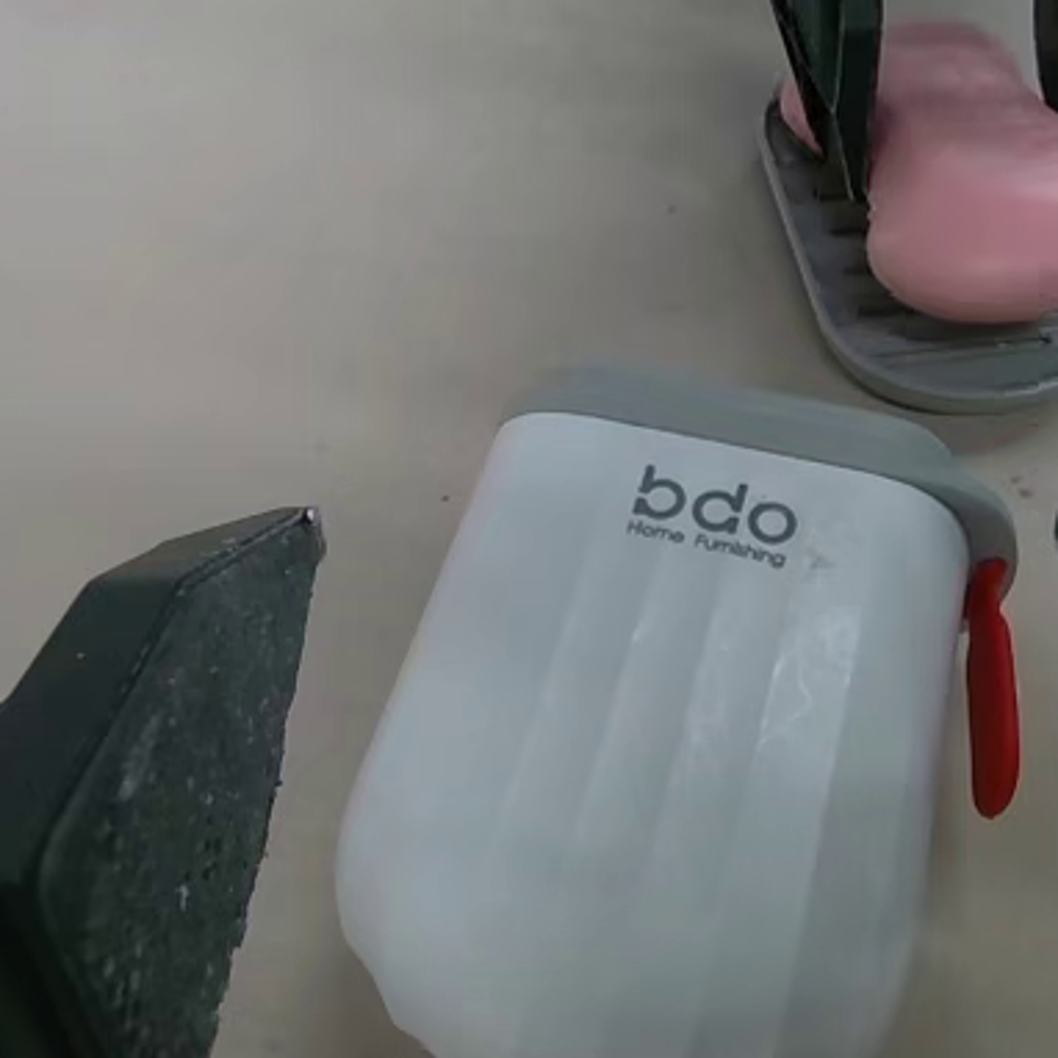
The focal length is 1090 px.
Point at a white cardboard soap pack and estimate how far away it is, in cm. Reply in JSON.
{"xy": [635, 843], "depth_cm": 10.4}
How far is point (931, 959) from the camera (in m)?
0.128
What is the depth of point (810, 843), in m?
0.104
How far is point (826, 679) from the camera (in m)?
0.114
